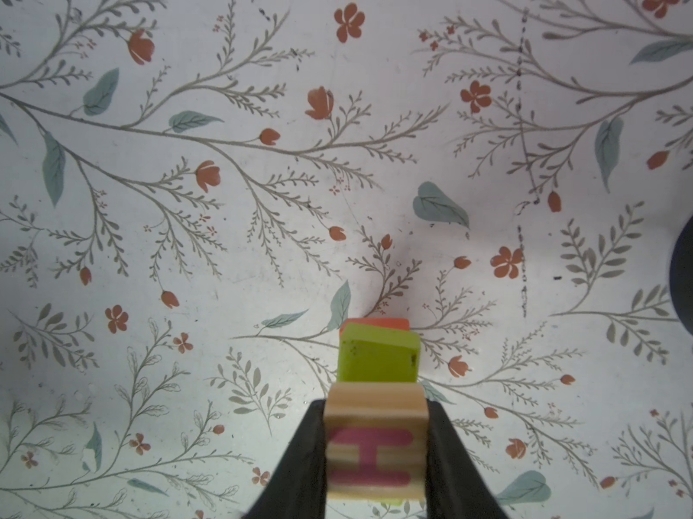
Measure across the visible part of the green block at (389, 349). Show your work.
Real size ≈ 3.0 cm
Edge pixels: (339, 349), (420, 350)
Apparent size = √((420 − 339)² + (350 − 349)²) = 81 px
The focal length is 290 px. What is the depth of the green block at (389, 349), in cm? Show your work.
Depth = focal length × real size ÷ apparent size = 290 × 3.0 ÷ 81 = 10.7 cm
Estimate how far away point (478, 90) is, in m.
0.15
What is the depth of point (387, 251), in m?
0.16
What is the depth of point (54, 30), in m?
0.17
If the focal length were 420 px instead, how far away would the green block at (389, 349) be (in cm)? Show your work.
Depth = focal length × real size ÷ apparent size = 420 × 3.0 ÷ 81 = 15.6 cm
